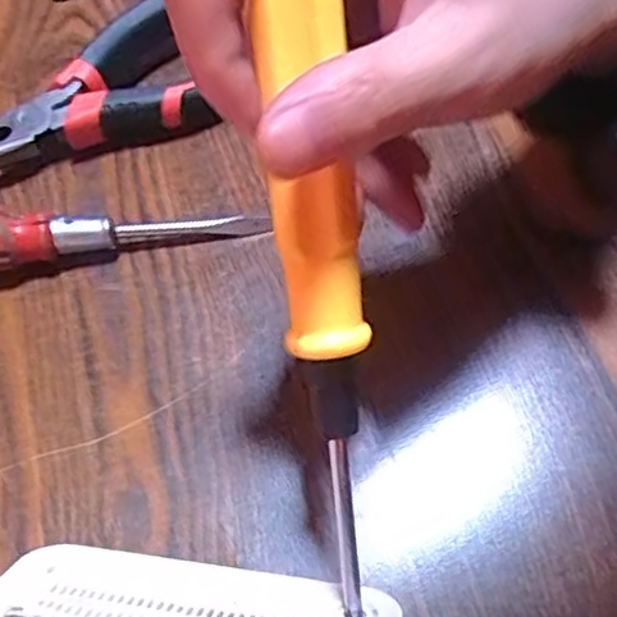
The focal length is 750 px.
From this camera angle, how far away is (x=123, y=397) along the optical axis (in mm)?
264

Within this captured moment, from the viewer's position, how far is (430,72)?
159mm

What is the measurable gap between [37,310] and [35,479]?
0.215ft

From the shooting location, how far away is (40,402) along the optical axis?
0.265m

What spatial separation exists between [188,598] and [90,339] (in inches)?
4.22

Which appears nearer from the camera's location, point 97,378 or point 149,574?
point 149,574

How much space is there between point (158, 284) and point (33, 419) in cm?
6.6

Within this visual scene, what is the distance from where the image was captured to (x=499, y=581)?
8.81 inches

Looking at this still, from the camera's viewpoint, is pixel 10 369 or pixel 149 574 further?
pixel 10 369

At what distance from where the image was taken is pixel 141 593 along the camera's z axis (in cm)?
21.1

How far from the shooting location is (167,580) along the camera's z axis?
0.715 feet

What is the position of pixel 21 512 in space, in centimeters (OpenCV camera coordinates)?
(-9.5, 6.8, 24.5)

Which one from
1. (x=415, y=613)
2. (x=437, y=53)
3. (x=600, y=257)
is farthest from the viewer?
(x=600, y=257)

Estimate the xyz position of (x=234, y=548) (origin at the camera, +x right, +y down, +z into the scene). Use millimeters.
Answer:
(-24, 77, 234)

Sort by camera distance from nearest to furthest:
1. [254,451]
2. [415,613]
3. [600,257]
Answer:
[415,613]
[254,451]
[600,257]

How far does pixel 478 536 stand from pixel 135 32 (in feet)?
0.783

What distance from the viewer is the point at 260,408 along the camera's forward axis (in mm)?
260

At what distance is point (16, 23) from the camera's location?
356 mm

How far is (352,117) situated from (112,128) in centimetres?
18.4

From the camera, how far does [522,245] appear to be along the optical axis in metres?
0.289

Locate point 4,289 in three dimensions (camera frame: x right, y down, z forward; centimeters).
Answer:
(-11.2, -0.5, 28.9)

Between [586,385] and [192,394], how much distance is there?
0.137m
